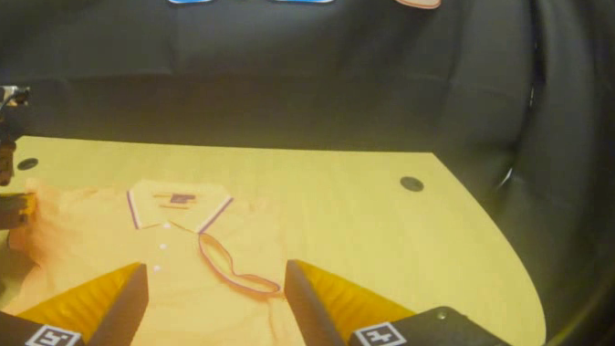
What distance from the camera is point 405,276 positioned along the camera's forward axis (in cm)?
37.7

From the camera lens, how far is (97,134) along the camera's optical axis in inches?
21.60

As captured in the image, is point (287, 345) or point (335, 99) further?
point (335, 99)

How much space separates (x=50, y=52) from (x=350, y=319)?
750 mm

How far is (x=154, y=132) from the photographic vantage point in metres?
0.580

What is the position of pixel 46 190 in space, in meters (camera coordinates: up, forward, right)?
(-0.051, 0.359, -0.444)

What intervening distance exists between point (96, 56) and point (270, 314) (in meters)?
0.635

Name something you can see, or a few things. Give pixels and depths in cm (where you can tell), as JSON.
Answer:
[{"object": "table", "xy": [452, 262]}, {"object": "folded cuff", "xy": [225, 268], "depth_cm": 32.2}]

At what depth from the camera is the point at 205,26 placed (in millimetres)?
479

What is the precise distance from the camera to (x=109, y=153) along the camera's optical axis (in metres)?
0.506

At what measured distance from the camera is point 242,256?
1.146 ft

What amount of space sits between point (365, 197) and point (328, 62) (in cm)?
31.6

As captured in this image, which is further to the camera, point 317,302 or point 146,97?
point 146,97

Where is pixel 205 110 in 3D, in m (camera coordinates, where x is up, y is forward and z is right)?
(0.150, 0.578, -0.213)

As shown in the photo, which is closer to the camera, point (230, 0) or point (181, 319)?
point (181, 319)

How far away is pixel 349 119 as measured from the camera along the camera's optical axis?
2.175ft

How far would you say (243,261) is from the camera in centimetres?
34.2

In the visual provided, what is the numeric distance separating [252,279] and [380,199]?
29.8 centimetres
